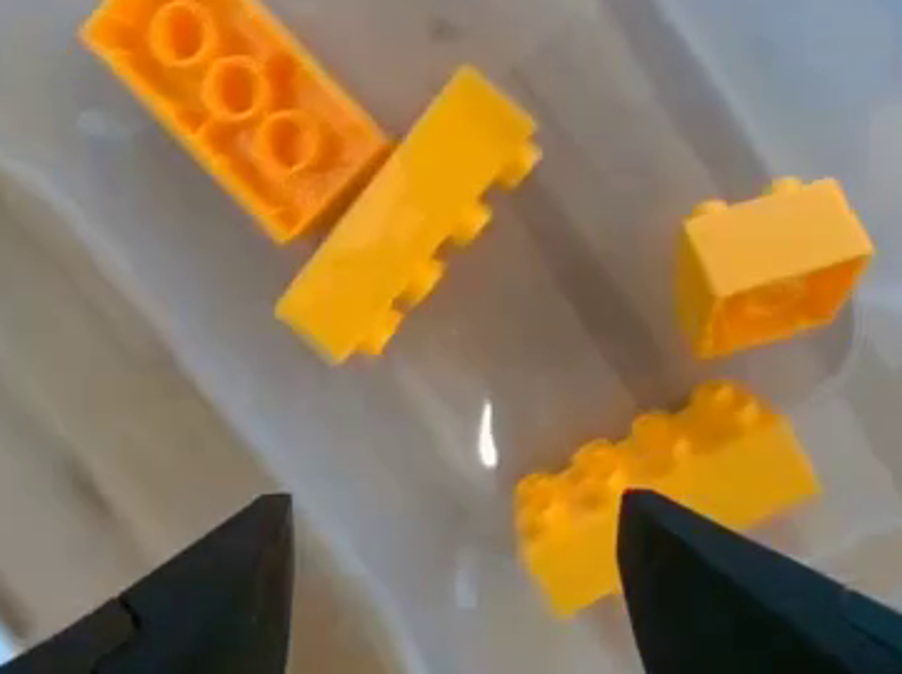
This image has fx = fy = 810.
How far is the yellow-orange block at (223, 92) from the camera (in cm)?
17.3
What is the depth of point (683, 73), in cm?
19.1
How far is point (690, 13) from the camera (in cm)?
18.8
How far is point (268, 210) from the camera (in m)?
0.180
